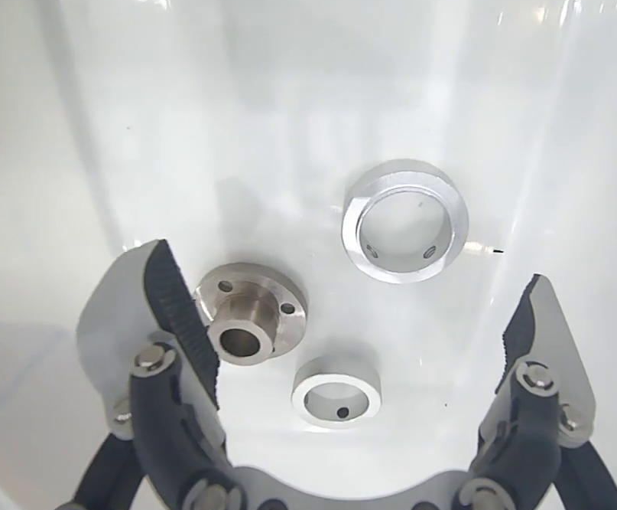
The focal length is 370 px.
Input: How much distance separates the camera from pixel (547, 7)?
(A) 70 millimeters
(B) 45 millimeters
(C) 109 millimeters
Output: (C) 109 millimeters
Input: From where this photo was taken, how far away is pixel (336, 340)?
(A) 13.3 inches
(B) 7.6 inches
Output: (B) 7.6 inches
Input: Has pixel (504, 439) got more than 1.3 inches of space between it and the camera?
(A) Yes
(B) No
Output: (A) Yes
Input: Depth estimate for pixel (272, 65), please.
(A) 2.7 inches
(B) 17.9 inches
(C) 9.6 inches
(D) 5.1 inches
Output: (D) 5.1 inches
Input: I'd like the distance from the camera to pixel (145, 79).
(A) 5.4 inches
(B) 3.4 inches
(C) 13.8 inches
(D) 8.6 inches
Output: (A) 5.4 inches
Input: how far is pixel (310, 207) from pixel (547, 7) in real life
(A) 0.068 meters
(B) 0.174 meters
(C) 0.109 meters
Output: (C) 0.109 meters
